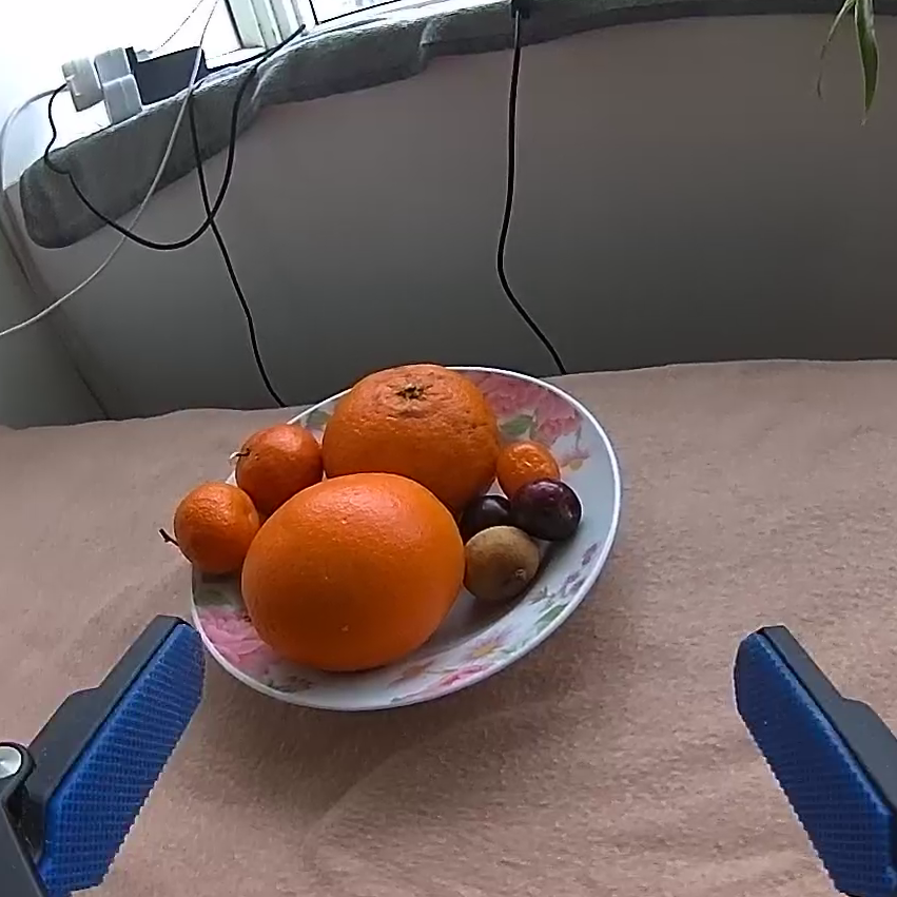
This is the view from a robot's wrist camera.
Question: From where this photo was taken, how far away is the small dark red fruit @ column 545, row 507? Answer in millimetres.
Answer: 224 mm

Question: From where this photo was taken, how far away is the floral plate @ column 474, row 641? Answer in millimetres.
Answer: 211 mm

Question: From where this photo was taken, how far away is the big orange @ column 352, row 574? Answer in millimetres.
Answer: 187 mm

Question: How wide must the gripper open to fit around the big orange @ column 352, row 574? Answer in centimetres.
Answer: 7.4 cm

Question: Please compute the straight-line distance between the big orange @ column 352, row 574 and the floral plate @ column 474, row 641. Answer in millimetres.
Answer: 52 mm

